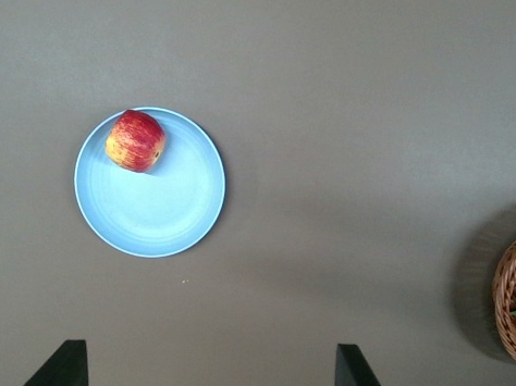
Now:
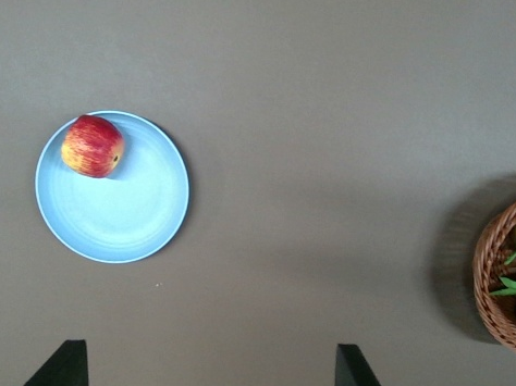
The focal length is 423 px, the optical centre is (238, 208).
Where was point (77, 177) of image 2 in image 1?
[116, 170]
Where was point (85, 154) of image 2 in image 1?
[130, 148]
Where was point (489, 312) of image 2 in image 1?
[508, 331]
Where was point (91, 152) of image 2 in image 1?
[136, 147]
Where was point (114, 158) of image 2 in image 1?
[156, 154]
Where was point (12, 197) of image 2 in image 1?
[48, 184]
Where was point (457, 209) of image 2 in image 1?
[482, 228]
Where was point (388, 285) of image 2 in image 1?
[409, 298]
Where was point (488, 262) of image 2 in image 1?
[511, 283]
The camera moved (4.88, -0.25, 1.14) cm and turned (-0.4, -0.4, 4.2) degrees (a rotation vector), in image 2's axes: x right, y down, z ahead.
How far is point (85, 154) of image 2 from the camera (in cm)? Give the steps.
Same point in image 1: (130, 148)
Lens distortion: small
Without the rotation = (130, 148) rotated by (0.4, 0.4, -4.2) degrees = (129, 153)
Disparity in x = 129 - 85 = 44 px
Pixels from centre = 129 - 238 = -109 px
Depth = (focal length * move right - pixels from centre * move ahead) / disparity = (423 * 4.88 - (-109) * 1.14) / 44 = (2064.24 - (-124.26)) / 44 = 2188.5 / 44 = 49.7 cm
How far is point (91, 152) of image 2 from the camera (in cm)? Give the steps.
Same point in image 1: (136, 147)
Lens distortion: small
Without the rotation = (136, 147) rotated by (0.4, 0.4, -4.2) degrees = (135, 152)
Disparity in x = 135 - 91 = 44 px
Pixels from centre = 135 - 238 = -103 px
Depth = (focal length * move right - pixels from centre * move ahead) / disparity = (423 * 4.88 - (-103) * 1.14) / 44 = (2064.24 - (-117.42)) / 44 = 2181.66 / 44 = 49.6 cm
